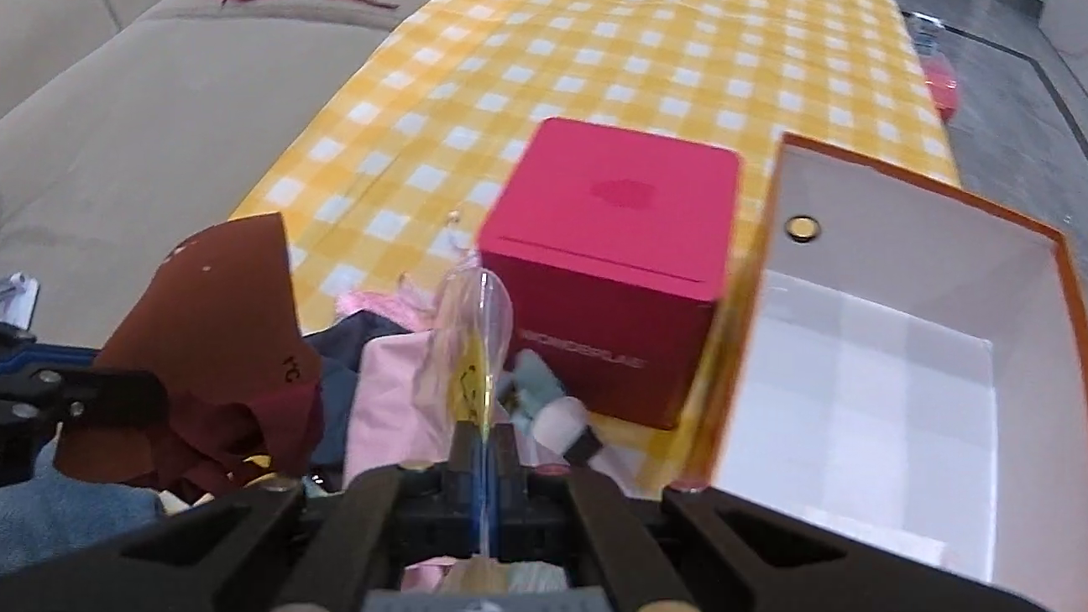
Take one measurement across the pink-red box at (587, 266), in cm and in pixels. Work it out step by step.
Physical size ≈ 11.2 cm
Edge pixels: (476, 242), (722, 295)
Size in the image = √((722 - 476)² + (295 - 242)²) = 252 px
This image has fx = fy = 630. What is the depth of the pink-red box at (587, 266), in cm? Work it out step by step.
Distance from the camera = focal length · physical size / size in the image = 630 · 11.2 / 252 = 28.0 cm
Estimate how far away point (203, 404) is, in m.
0.20
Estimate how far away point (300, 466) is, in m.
0.22
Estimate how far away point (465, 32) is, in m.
0.68
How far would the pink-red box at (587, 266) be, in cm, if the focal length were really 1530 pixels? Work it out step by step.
Distance from the camera = focal length · physical size / size in the image = 1530 · 11.2 / 252 = 68.0 cm
